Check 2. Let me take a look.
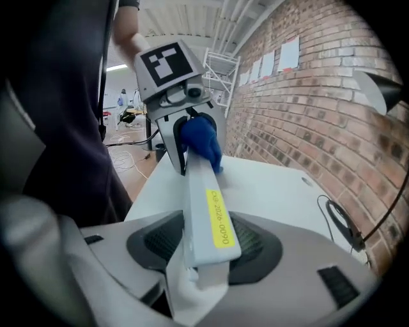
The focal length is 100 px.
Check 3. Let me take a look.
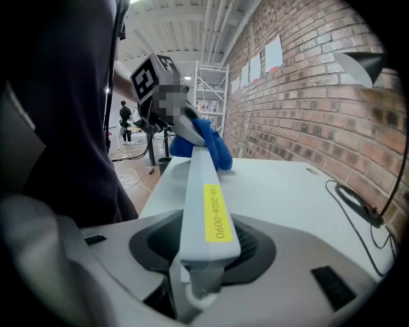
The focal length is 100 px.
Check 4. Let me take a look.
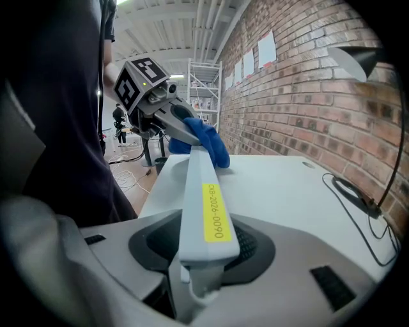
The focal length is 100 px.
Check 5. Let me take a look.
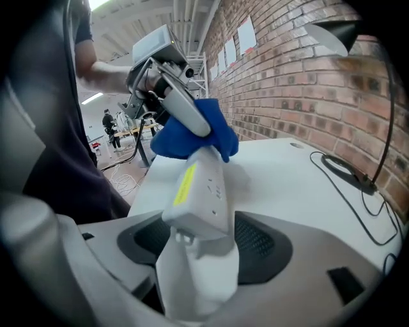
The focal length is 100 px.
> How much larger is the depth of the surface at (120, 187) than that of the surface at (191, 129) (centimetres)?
The difference in camera distance, the surface at (120, 187) minus the surface at (191, 129), is 112.7 cm.
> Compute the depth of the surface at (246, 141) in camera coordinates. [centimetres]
Seen from the camera, the surface at (246, 141) lies at a depth of 34.2 cm.
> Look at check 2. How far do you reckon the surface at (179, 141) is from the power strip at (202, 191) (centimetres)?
Going straight from the surface at (179, 141) to the power strip at (202, 191) covers 9.4 cm.
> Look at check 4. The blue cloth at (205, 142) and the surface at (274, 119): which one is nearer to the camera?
The blue cloth at (205, 142) and the surface at (274, 119) differ in depth, and the closer of them is the blue cloth at (205, 142).
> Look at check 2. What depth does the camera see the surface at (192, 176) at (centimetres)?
The scene depth at the surface at (192, 176) is 9.5 cm.
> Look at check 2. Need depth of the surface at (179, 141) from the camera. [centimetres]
The z-distance from the camera to the surface at (179, 141) is 14.4 cm.
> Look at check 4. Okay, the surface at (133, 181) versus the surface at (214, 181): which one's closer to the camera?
Of the surface at (214, 181) and the surface at (133, 181), the one nearer the lens is the surface at (214, 181).
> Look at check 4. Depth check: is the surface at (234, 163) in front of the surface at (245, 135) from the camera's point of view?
Yes
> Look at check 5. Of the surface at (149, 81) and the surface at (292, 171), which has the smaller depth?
Weighing the surface at (149, 81) against the surface at (292, 171) for camera distance, the nearer is the surface at (149, 81).
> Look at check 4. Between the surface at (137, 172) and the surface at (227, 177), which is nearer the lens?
Depth-wise, of the surface at (227, 177) and the surface at (137, 172), the nearer is the surface at (227, 177).
